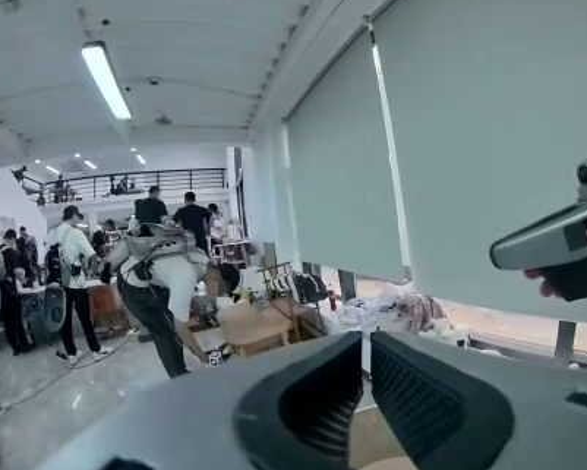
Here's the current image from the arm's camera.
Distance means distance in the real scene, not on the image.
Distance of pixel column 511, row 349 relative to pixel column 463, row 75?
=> approximately 1375mm
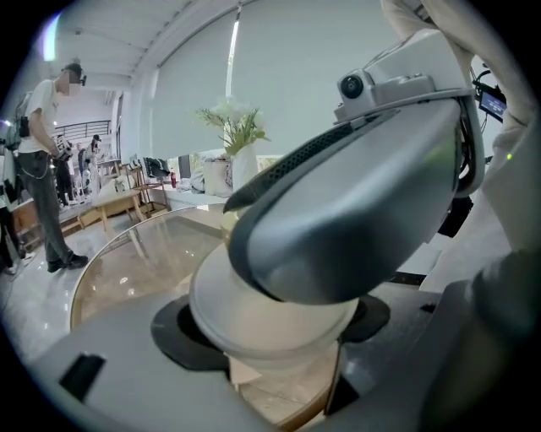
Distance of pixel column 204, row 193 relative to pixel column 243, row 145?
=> approximately 836mm
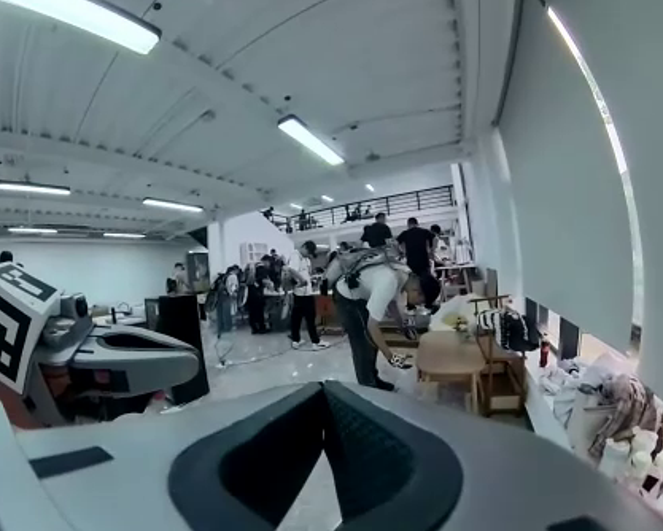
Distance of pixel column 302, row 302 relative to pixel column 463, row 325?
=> approximately 2398mm
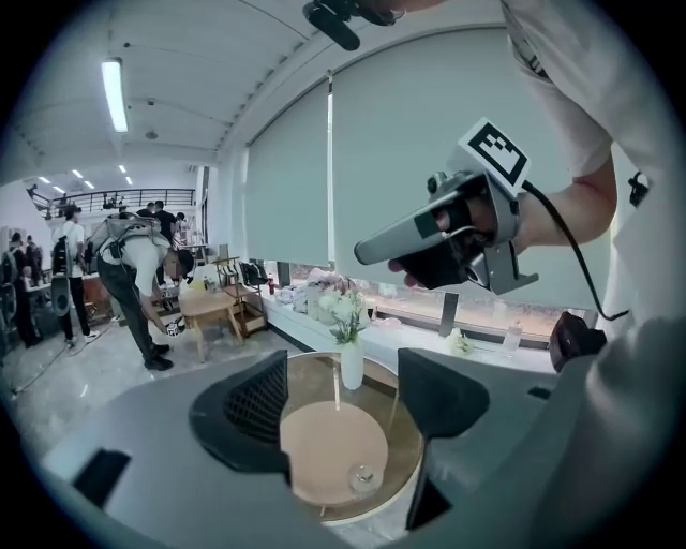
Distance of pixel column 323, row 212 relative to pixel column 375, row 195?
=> approximately 461mm
